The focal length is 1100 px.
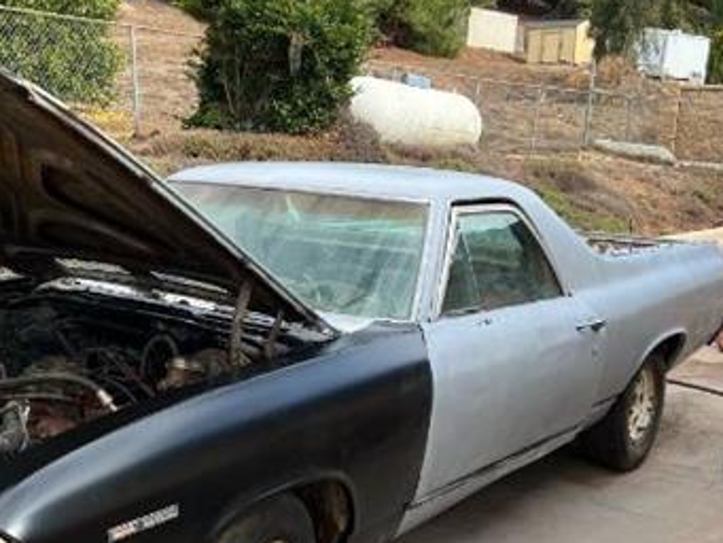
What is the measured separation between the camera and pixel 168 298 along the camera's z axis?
157 inches

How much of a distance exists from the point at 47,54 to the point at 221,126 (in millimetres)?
2489

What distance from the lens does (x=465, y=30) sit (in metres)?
45.9

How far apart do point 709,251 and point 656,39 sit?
34.5 meters

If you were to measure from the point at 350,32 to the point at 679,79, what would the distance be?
2728cm

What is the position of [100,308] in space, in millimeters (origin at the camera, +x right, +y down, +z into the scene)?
(-958, 134, 3992)

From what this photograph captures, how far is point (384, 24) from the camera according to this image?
44.2 meters

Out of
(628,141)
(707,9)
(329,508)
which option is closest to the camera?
(329,508)

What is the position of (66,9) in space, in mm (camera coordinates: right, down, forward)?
(-3464, -3077, 12925)

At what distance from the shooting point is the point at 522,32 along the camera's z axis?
193ft

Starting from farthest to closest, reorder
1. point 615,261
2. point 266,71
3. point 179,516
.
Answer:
point 266,71
point 615,261
point 179,516

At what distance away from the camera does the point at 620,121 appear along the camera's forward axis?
93.9 feet

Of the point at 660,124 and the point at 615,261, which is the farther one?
the point at 660,124

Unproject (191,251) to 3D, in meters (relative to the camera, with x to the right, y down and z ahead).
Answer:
(-0.52, -0.06, 3.37)

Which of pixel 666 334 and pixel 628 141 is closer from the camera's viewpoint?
pixel 666 334

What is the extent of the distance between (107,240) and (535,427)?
1851 millimetres

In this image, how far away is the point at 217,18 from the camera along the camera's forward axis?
13.1m

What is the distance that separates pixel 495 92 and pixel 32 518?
28.0 m

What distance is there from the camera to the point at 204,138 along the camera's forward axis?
11.8 meters

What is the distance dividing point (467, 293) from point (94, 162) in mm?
1686

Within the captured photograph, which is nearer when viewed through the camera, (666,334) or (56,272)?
(56,272)

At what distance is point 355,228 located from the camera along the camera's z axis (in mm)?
4223

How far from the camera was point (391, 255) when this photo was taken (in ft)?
13.4
